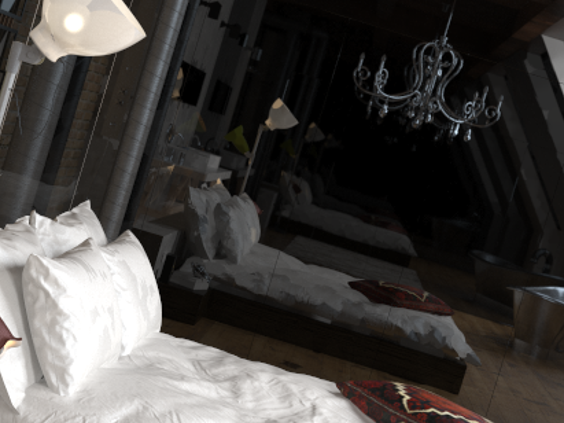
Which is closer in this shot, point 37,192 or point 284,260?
point 37,192

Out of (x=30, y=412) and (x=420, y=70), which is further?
(x=420, y=70)

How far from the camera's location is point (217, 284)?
6.60 meters

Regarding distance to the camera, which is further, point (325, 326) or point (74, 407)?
point (325, 326)

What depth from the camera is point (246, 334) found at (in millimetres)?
6597

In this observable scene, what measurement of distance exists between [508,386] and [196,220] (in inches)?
74.9

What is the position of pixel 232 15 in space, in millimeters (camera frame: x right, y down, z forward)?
(-262, -1048, 6528)

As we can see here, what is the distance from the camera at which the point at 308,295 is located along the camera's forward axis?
21.6 feet

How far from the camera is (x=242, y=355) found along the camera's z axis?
6.60m

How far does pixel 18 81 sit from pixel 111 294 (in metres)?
0.88

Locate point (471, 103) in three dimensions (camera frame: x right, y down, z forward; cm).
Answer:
(102, -58, 647)

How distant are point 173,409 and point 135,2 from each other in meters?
3.38

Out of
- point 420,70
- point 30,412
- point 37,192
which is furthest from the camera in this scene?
point 420,70

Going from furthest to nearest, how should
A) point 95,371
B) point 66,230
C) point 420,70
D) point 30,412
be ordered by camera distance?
1. point 420,70
2. point 66,230
3. point 95,371
4. point 30,412

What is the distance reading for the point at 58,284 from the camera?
3.54 m

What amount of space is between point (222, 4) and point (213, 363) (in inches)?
99.9

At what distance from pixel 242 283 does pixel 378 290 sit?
0.73 m

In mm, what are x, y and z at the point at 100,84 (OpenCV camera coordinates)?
(-816, -575, 5563)

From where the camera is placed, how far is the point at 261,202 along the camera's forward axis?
656cm

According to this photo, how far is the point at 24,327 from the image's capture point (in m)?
3.57

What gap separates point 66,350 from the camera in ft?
11.6

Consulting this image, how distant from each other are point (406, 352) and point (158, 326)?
2.01 m

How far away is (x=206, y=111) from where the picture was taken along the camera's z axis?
656 cm
